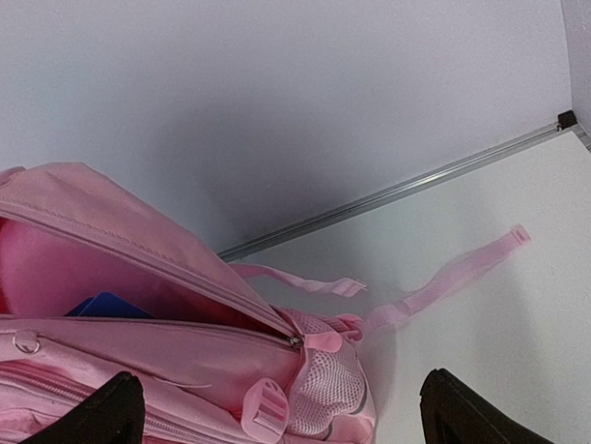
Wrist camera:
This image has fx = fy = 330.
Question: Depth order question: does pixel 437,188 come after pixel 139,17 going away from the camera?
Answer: yes

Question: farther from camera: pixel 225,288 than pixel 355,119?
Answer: no

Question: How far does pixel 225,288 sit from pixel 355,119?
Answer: About 35.0 cm.

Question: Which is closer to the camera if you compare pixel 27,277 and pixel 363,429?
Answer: I'd say pixel 27,277.

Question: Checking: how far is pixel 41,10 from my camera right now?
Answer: It's 32.2 cm away.

